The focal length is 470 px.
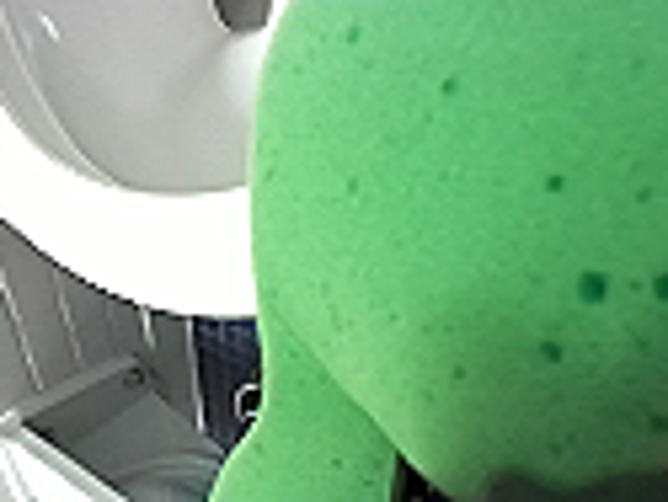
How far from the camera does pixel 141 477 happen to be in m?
0.90

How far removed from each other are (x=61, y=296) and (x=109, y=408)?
0.27 m

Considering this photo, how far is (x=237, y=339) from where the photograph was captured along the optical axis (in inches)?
42.31

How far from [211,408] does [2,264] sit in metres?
0.66

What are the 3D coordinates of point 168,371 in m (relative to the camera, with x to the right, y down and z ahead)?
(-0.401, 0.292, 1.155)

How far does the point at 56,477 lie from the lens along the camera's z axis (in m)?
0.79

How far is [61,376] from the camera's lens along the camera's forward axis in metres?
0.92

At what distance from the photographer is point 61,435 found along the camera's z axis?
914mm

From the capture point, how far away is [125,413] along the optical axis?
40.44 inches

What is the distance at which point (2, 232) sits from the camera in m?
0.76

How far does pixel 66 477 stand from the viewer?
785mm

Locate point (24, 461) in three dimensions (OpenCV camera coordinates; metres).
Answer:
(-0.536, 0.367, 0.833)

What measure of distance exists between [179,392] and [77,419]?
0.964 feet

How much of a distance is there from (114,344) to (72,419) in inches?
6.21
